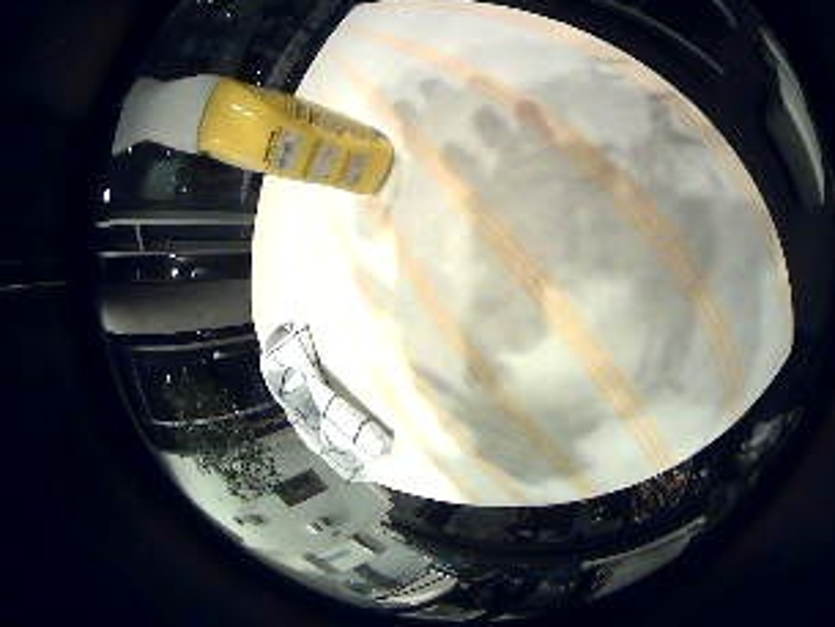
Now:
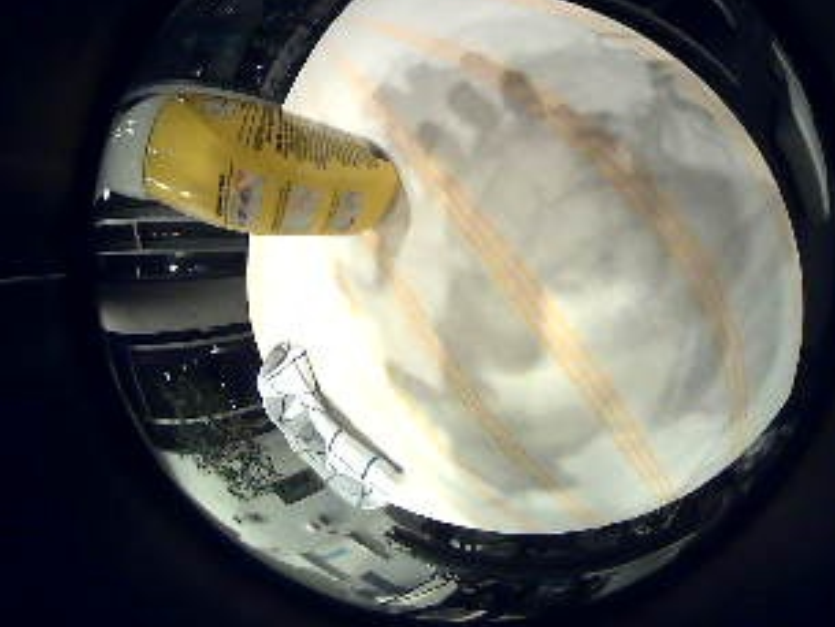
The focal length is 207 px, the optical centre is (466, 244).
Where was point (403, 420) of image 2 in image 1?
[393, 368]
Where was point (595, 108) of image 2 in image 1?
[533, 87]
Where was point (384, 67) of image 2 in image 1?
[385, 72]
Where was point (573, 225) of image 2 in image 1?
[516, 167]
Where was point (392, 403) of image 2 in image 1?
[384, 352]
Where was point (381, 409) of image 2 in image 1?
[374, 362]
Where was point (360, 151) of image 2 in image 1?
[366, 132]
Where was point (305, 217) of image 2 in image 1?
[325, 170]
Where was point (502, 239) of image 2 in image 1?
[467, 184]
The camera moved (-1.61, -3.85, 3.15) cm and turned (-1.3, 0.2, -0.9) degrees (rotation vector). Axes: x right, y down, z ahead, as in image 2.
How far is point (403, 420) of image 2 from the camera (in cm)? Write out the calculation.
In image 1: (393, 368)
Lens distortion: too large to triangulate
Depth ≈ 13.3 cm
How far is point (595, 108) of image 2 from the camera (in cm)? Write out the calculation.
In image 1: (533, 87)
Lens distortion: too large to triangulate
Depth ≈ 7.5 cm
